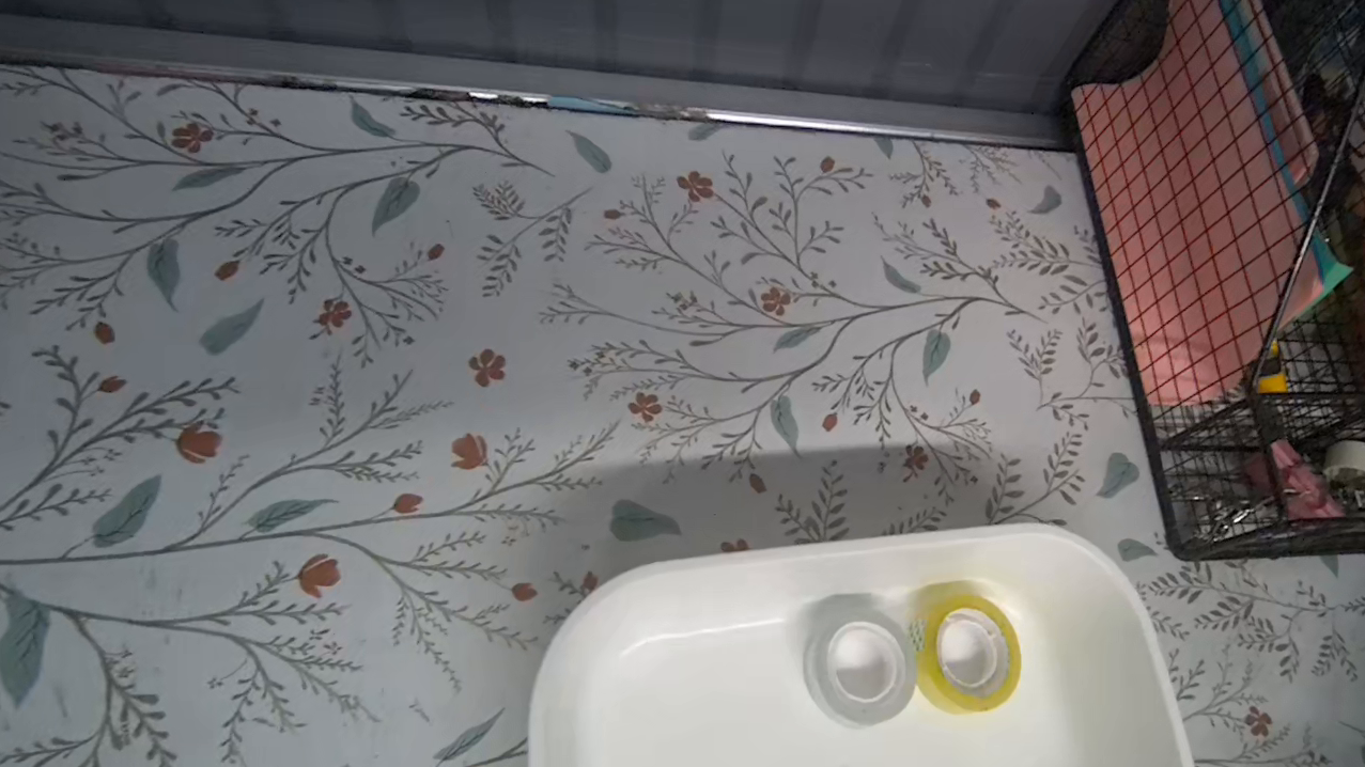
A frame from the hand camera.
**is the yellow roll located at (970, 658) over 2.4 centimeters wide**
yes

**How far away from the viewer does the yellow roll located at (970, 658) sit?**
approximately 33.2 centimeters

